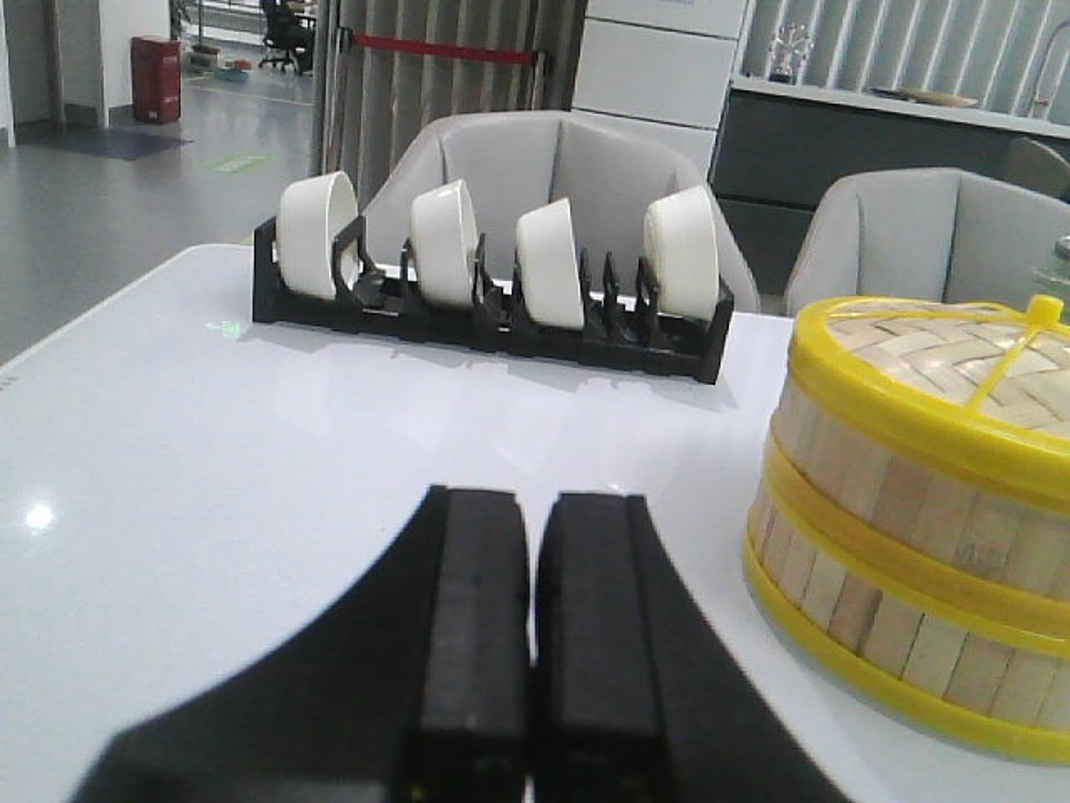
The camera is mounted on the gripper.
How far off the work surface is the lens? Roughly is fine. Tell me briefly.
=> The lens's height over the work surface is 26 cm.
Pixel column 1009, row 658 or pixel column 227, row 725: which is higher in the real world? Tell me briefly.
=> The one that's higher is pixel column 227, row 725.
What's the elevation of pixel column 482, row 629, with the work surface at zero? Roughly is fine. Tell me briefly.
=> Measured up from the work surface, pixel column 482, row 629 is at 21 cm.
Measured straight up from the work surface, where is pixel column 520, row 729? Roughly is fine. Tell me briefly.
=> Pixel column 520, row 729 is 21 cm above the work surface.
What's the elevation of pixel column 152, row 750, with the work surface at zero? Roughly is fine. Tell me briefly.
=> Relative to the work surface, the height of pixel column 152, row 750 is 21 cm.
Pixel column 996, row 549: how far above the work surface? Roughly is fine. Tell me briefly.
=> Relative to the work surface, the height of pixel column 996, row 549 is 9 cm.
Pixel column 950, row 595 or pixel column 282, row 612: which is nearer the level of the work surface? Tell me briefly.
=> The one that's lower is pixel column 282, row 612.
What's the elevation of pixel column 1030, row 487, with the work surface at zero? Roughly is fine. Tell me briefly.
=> Relative to the work surface, the height of pixel column 1030, row 487 is 13 cm.
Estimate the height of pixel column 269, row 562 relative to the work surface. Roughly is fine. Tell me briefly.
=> Relative to the work surface, the height of pixel column 269, row 562 is 0 cm.
